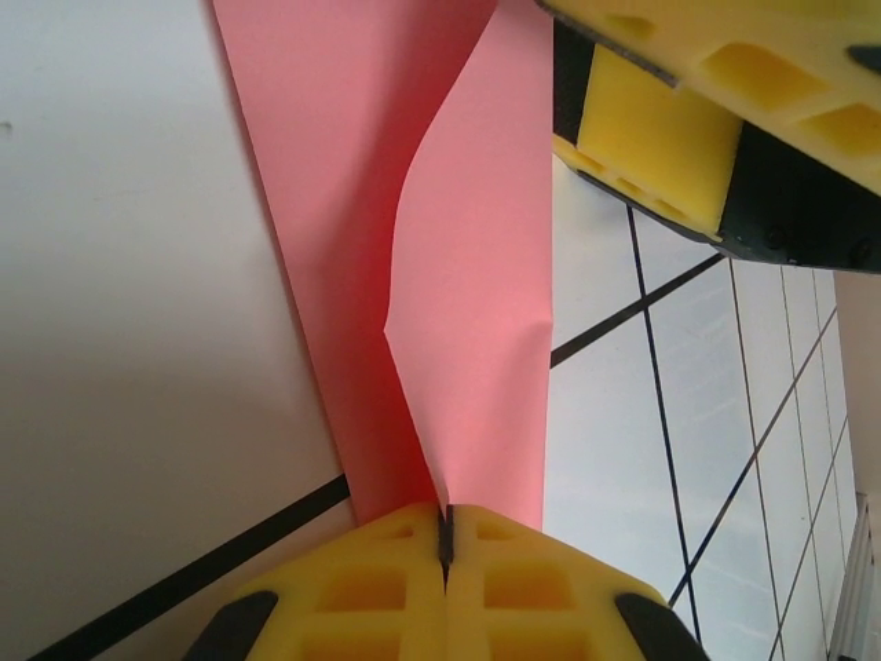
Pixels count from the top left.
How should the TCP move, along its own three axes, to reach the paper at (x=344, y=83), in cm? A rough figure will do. Left: 2 centimetres / up: 7 centimetres / forward: 3 centimetres
